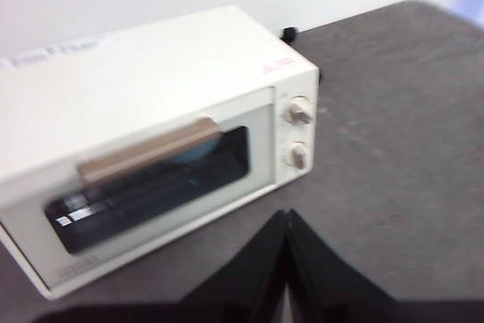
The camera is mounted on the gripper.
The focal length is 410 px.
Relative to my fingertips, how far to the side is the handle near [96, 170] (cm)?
left 16.9
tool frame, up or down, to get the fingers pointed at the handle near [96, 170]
down
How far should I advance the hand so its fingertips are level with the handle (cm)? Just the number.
22.9
